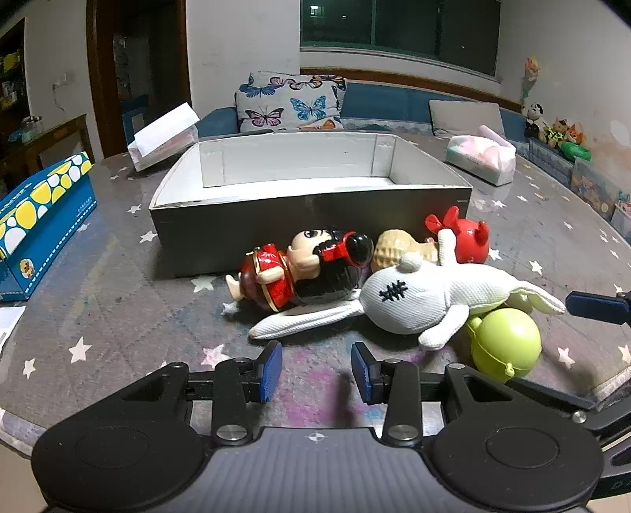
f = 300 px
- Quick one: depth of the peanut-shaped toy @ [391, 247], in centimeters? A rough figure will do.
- 22 cm.
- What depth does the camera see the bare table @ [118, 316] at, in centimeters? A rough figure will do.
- 21 cm.
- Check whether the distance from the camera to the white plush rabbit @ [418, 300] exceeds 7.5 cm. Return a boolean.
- True
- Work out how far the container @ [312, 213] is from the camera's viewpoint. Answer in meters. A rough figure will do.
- 0.22 m.
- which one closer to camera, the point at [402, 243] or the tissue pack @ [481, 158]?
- The point at [402, 243].
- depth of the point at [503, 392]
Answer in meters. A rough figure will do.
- 0.07 m.
